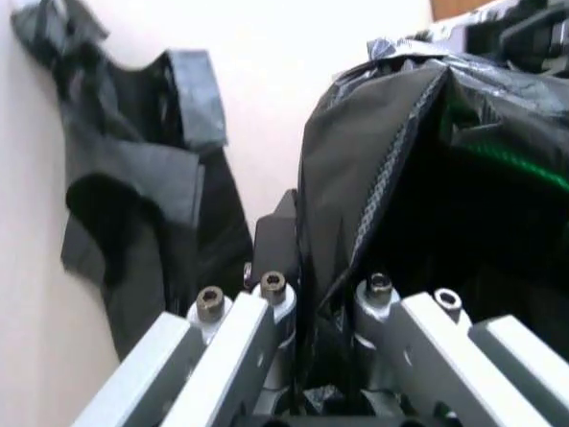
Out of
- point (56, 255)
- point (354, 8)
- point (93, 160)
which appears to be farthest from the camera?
point (354, 8)

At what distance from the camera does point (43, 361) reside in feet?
1.054

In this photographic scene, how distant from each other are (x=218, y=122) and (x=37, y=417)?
307mm

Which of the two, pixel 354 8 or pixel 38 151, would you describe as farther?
pixel 354 8

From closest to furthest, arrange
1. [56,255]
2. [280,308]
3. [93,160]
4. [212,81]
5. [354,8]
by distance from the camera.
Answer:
[280,308] < [93,160] < [56,255] < [212,81] < [354,8]

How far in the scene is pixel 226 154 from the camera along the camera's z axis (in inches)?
20.54

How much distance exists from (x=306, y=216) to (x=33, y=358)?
356 mm

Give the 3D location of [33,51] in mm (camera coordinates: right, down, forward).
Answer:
(-262, -126, 316)

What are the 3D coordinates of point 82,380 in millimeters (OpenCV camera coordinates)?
(-228, 141, 344)

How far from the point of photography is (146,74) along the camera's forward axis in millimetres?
386

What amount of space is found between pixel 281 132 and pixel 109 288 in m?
0.390

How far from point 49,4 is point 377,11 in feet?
3.201

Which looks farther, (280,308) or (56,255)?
(56,255)

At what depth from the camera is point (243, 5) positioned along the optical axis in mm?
574

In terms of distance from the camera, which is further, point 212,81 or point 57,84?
point 212,81

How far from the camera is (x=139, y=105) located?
0.375 m

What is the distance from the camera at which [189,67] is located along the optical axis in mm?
397

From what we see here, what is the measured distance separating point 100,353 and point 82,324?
0.033 m

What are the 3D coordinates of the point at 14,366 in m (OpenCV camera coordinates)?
(-0.268, 0.114, 0.304)

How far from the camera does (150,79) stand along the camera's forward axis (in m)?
0.387

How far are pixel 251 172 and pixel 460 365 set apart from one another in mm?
511

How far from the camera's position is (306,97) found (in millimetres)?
701

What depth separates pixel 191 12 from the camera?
19.18 inches
